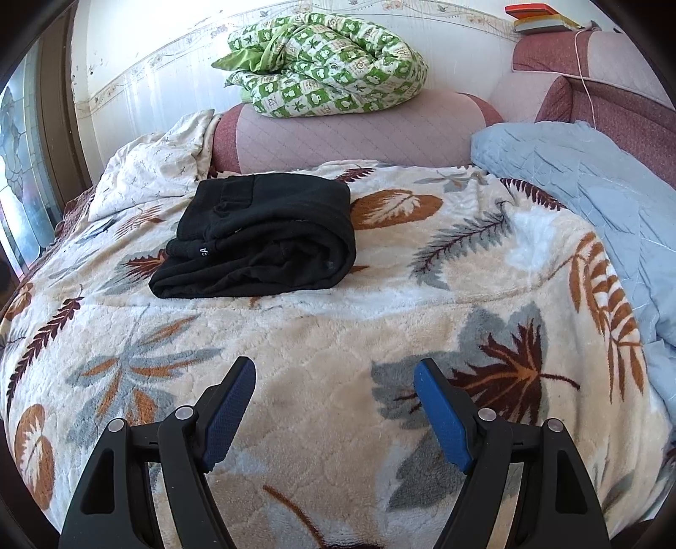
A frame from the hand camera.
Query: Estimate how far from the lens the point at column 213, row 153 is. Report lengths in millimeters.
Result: 561
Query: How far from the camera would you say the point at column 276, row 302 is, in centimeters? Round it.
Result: 20
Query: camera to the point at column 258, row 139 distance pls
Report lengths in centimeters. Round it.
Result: 53
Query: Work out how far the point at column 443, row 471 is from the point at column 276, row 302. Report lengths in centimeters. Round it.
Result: 16
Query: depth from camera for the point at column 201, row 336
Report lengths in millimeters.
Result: 176
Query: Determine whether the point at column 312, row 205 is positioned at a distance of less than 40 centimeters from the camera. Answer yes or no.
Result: Yes.
